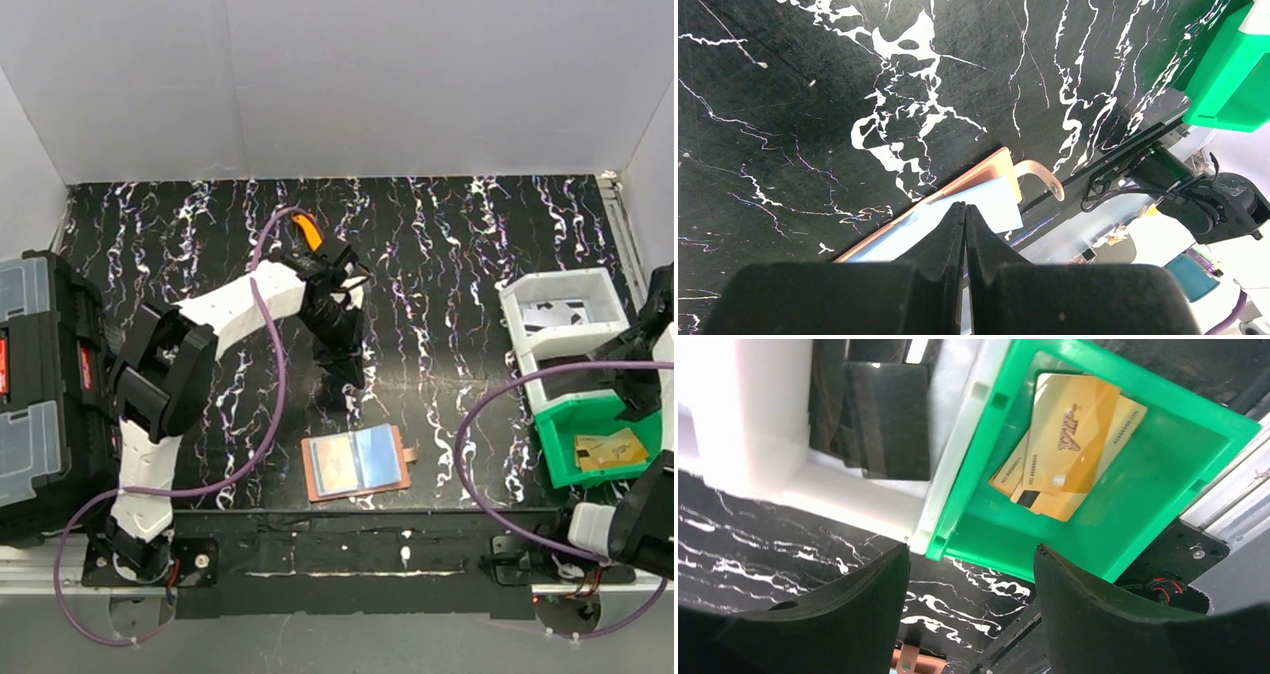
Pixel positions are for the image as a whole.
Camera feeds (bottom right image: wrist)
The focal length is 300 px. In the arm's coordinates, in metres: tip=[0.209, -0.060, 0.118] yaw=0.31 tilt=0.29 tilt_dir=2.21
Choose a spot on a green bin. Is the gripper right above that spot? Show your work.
Green bin: pixel (1167, 478)
Where the gripper would land: (982, 463)
Offset right in the picture: about 0.107 m
Offset up in the picture: about 0.020 m, after correcting for the viewing angle (in raw pixels, the point is below the landing spot)
Picture right, in the arm's axes = (cos(yaw), sin(yaw)) = (cos(0.31), sin(0.31)) = (0.952, 0.305)
Picture up, in the arm's axes = (-sin(yaw), cos(yaw)) = (-0.305, 0.952)
Move = offset right * picture right + offset up * picture up = 0.107 * (0.952, 0.305) + 0.020 * (-0.305, 0.952) = (0.096, 0.052) m
Target = tip + move = (0.209, -0.060) + (0.096, 0.052) = (0.305, -0.008) m
Length of the move = sqrt(0.096^2 + 0.052^2) = 0.109 m
Lined up (within 0.02 m)? 0.109 >= 0.02, so no
